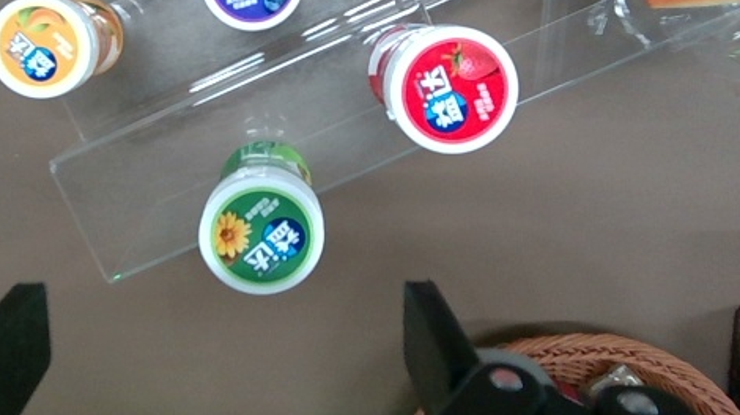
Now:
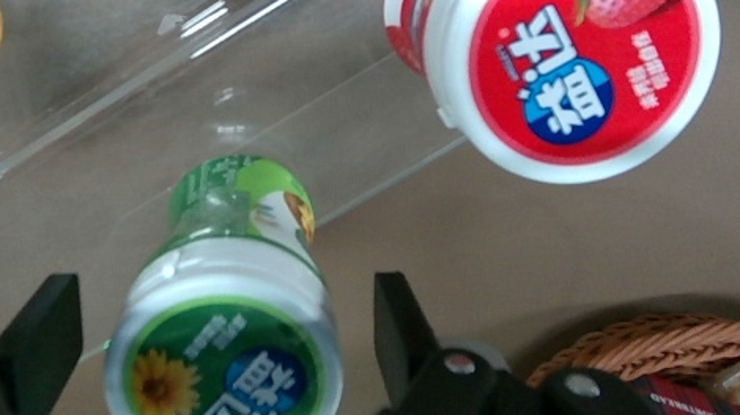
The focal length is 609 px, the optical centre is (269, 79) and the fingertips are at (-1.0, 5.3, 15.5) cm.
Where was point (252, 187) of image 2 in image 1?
[280, 156]
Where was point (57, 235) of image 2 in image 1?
[149, 178]
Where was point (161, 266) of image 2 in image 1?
[237, 173]
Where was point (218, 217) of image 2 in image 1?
[264, 159]
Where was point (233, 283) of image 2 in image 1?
[275, 183]
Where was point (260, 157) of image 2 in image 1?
[283, 145]
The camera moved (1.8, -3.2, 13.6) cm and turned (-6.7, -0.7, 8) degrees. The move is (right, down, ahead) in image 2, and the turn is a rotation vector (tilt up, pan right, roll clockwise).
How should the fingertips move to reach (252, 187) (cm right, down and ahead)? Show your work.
In image 1: (280, 156)
Lens distortion: small
Corrected for the turn = (280, 156) rotated by (6.7, 0.7, -8) degrees = (293, 82)
Disparity in y = 82 − 187 = -105 px
Pixels from centre = 82 − 79 = 3 px
Depth = (focal length × move down − pixels from centre × move ahead) ÷ disparity = (609 × (-3.2) − 3 × 13.6) ÷ (-105) = (-1948.8 − 40.8) ÷ (-105) = -1989.6 ÷ (-105) = 18.9 cm
Right of the camera = (x − centre x) × depth ÷ focal length = (252 − 269) × 18.9 ÷ 609 = -0.5 cm
Down from the camera = (y − centre y) × depth ÷ focal length = (187 − 79) × 18.9 ÷ 609 = 3.4 cm
From the fingertips = (right, down, depth) − fingertips = (-0.5, 3.4, 18.9) − (-1.0, 5.3, 15.5) = (0.5, -1.9, 3.4) cm
Is that point where the fingertips would close? no
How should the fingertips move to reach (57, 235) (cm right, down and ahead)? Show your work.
In image 1: (149, 178)
Lens distortion: small
Corrected for the turn = (149, 178) rotated by (6.7, 0.7, -8) degrees = (168, 121)
Disparity in y = 121 − 235 = -114 px
Pixels from centre = 121 − 79 = 42 px
Depth = (focal length × move down − pixels from centre × move ahead) ÷ disparity = (609 × (-3.2) − 42 × 13.6) ÷ (-114) = (-1948.8 − 571.2) ÷ (-114) = -2520 ÷ (-114) = 22.1 cm
Right of the camera = (x − centre x) × depth ÷ focal length = (57 − 269) × 22.1 ÷ 609 = -7.7 cm
Down from the camera = (y − centre y) × depth ÷ focal length = (235 − 79) × 22.1 ÷ 609 = 5.7 cm
From the fingertips = (right, down, depth) − fingertips = (-7.7, 5.7, 22.1) − (-1.0, 5.3, 15.5) = (-6.7, 0.4, 6.6) cm
Is that point where the fingertips would close? no
